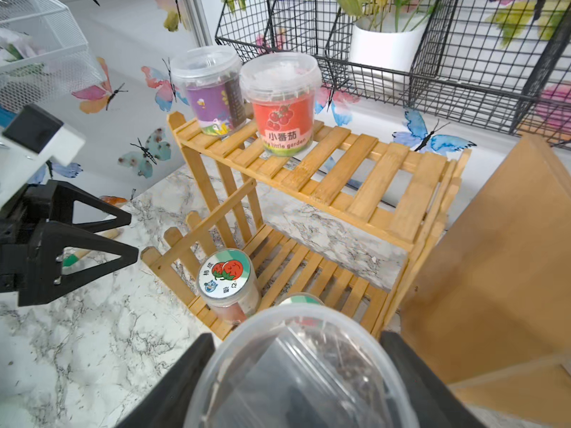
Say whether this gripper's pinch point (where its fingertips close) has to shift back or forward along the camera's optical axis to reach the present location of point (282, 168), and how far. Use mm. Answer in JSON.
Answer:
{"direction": "forward", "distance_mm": 133}

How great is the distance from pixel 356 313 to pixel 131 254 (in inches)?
13.38

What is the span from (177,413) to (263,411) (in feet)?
0.084

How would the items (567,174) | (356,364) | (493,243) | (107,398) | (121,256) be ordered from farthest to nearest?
(107,398)
(121,256)
(493,243)
(567,174)
(356,364)

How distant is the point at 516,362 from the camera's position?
0.168 meters

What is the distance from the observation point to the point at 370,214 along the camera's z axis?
0.181 metres

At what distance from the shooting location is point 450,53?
34.9cm

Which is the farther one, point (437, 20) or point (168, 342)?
point (168, 342)

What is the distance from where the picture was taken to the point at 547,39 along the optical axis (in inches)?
11.23

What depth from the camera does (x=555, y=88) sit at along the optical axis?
0.296 meters

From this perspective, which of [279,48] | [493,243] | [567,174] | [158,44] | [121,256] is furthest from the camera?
[158,44]

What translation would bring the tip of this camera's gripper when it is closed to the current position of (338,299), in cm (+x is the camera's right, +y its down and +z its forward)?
(9.0, 8.6, 31.6)

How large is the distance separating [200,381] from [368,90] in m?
0.342

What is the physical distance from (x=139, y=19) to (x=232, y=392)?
75.3 centimetres

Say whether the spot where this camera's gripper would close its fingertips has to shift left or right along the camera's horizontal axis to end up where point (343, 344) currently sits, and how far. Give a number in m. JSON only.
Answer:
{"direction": "right", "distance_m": 0.017}

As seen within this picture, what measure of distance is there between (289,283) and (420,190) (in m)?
0.311

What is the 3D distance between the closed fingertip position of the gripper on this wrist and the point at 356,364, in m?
0.026

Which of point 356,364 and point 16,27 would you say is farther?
point 16,27

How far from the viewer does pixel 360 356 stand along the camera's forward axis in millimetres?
81

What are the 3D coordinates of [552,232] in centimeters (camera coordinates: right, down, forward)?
(18.0, 1.2, 15.5)

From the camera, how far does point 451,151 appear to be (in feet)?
1.412

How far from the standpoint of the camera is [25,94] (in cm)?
36.9

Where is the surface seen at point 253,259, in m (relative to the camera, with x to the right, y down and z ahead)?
(-0.062, 0.083, 0.476)

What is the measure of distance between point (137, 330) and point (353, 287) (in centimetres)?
38.5

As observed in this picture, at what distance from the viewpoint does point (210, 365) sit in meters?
0.083

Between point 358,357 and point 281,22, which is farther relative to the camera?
point 281,22

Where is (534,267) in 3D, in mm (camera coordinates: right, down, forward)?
(177, 35, 165)
